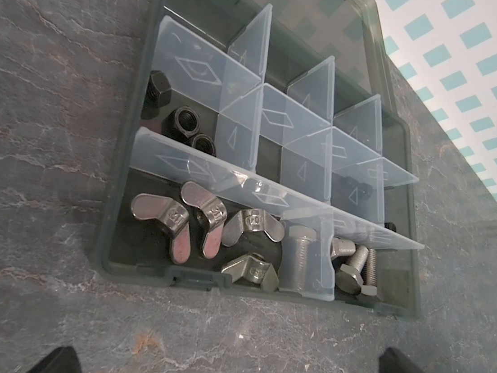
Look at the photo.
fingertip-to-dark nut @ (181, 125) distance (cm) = 16
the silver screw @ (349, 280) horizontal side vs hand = right
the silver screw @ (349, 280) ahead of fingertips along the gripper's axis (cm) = 15
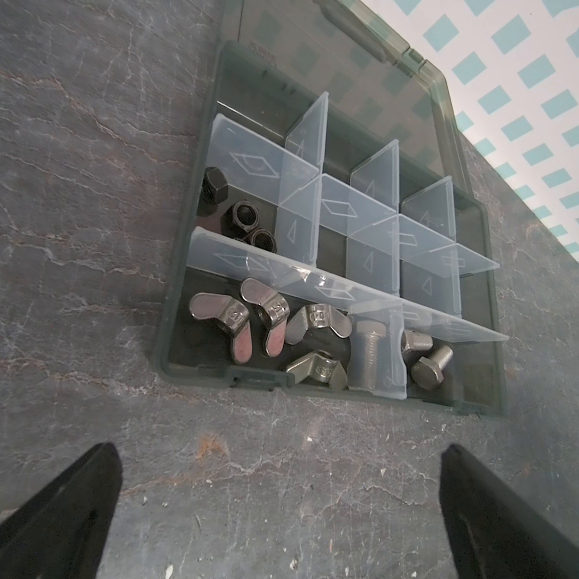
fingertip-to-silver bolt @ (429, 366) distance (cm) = 23
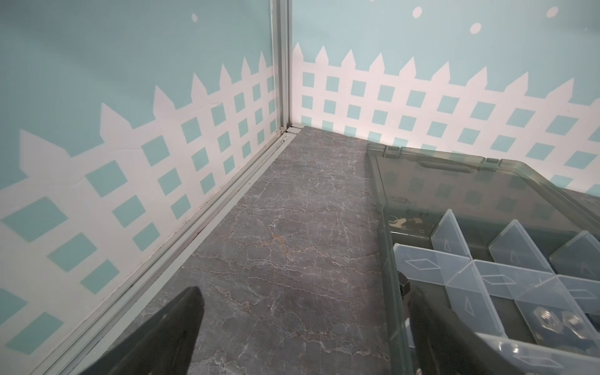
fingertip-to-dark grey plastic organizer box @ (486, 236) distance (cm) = 29
